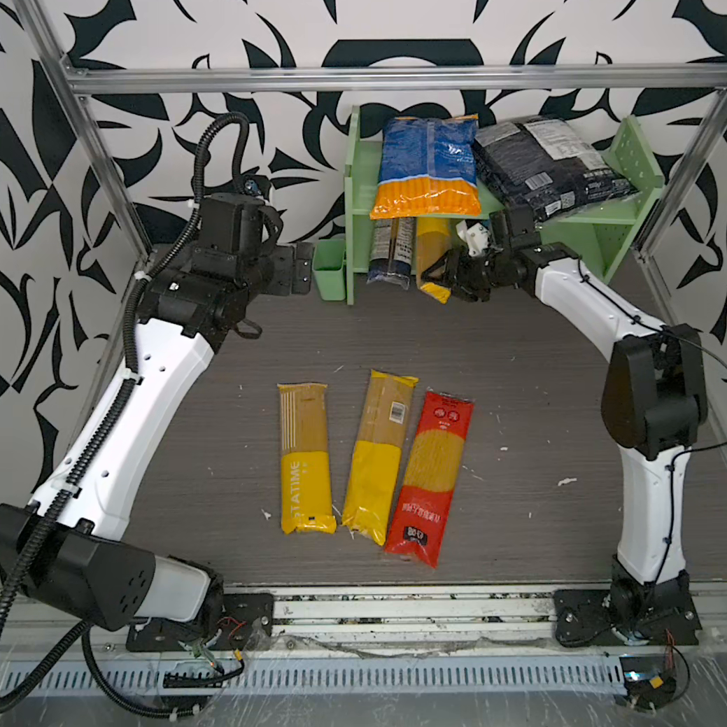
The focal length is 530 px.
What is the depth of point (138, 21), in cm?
89.2
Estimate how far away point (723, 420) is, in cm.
100.6
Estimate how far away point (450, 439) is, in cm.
90.9
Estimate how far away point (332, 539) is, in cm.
82.4
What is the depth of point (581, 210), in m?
0.872
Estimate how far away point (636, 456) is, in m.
0.597
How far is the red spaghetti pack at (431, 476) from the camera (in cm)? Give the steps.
Real size ≈ 28.2 cm
Edge pixels: (411, 557), (451, 394)
Size in pixels = √((451 − 411)² + (557 − 394)²) = 168 px
Distance from the camera = focal length × real size ÷ size in pixels = 530 × 28.2 ÷ 168 = 89.0 cm
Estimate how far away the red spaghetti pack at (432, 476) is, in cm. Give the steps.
Real size ≈ 8.8 cm
Edge pixels: (406, 469), (458, 482)
Size in pixels = √((458 − 406)² + (482 − 469)²) = 54 px
Distance from the camera = focal length × real size ÷ size in pixels = 530 × 8.8 ÷ 54 = 86.4 cm
